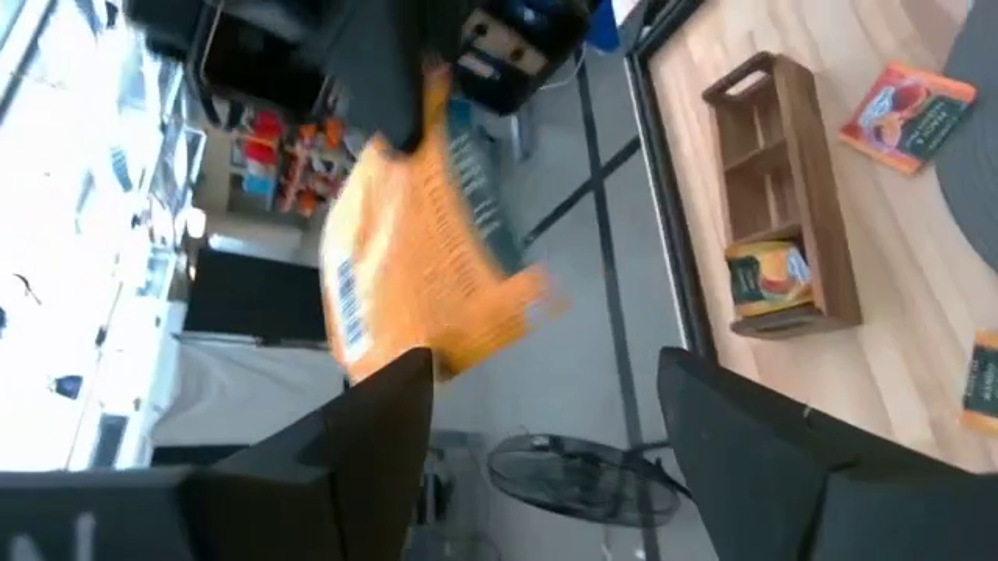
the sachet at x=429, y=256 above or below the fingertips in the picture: above
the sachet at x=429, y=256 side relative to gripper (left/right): left
